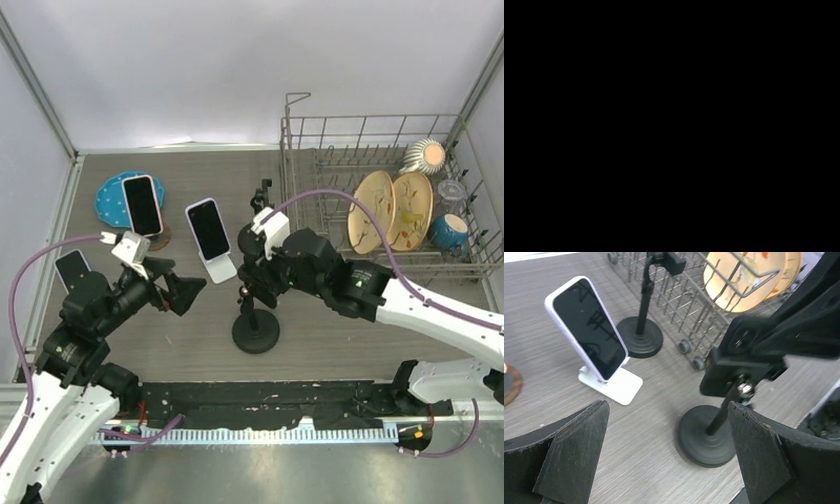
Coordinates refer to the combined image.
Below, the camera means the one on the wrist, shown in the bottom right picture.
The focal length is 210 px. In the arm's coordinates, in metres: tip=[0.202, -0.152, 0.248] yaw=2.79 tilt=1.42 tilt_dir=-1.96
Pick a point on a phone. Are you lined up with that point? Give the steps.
Phone: at (588, 328)
Going straight down, the gripper lands at: (635, 459)
Offset right in the picture ≈ -0.092 m
Offset up in the picture ≈ 0.149 m
Picture right, in the arm's axes = (cos(yaw), sin(yaw)) = (cos(2.79), sin(2.79)) = (-0.939, 0.344)
Picture up, in the arm's axes = (-sin(yaw), cos(yaw)) = (-0.344, -0.939)
Move = offset right · picture right + offset up · picture up = -0.092 · (-0.939, 0.344) + 0.149 · (-0.344, -0.939) = (0.035, -0.172) m
Goal = tip + move = (0.202, -0.152) + (0.035, -0.172) = (0.237, -0.324) m
Distance to move = √(0.035² + (-0.172)²) = 0.176 m
Lined up (within 0.02 m)? 0.176 ≥ 0.02, so no
